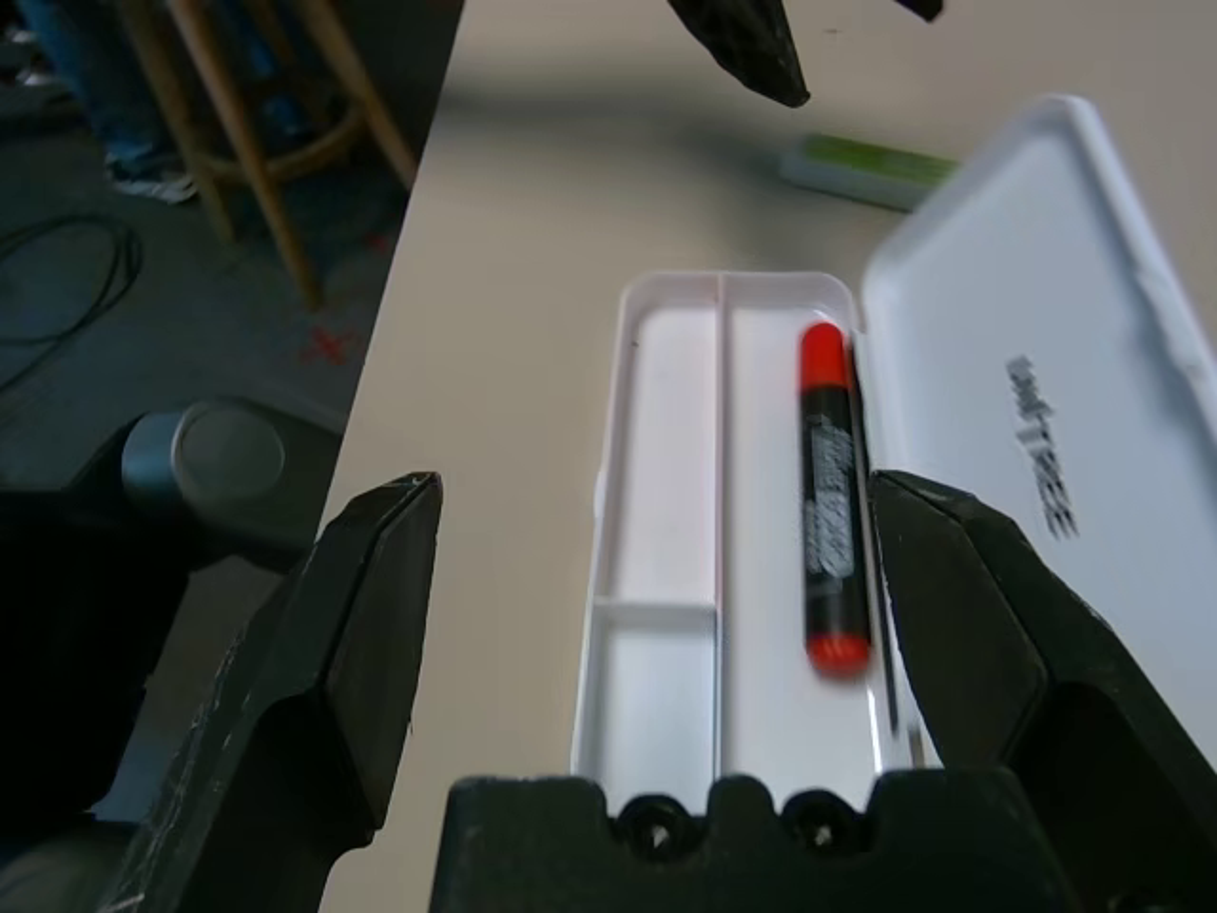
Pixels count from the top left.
Suppose someone pokes the marker at (833, 613) so it slides left in the picture; does it go toward the centre or away from the centre of the frame?
a) away from the centre
b) toward the centre
-> b) toward the centre
To slide the light green highlighter at (881, 175) toward the centre of the photo, which side of it should I push, left or right?
a) left
b) right
-> b) right
A robot reported the marker at (833, 613) as the more distant object compared with the light green highlighter at (881, 175). Was that report accurate?
a) no
b) yes
-> a) no
